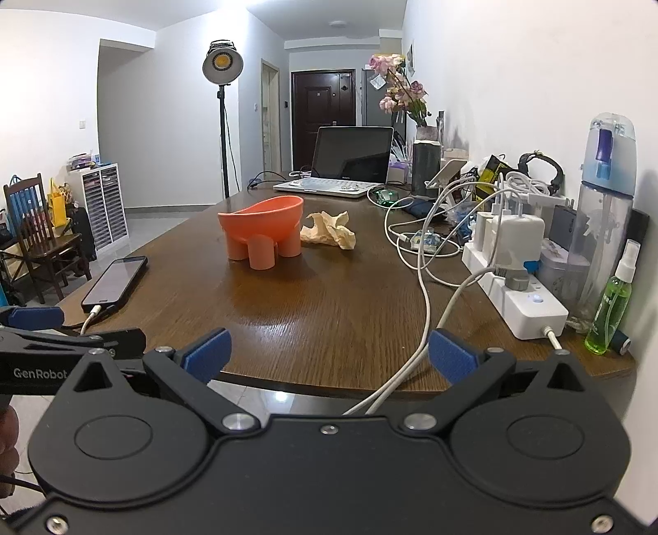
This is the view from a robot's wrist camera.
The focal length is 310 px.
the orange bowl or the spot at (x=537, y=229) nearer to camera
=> the spot at (x=537, y=229)
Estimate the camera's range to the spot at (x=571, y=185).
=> 373 millimeters
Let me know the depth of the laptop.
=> 1079 millimeters
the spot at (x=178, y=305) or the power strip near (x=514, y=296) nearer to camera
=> the power strip near (x=514, y=296)
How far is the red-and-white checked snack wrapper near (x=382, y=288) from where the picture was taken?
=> not in frame
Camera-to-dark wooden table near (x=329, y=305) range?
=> 364 millimeters
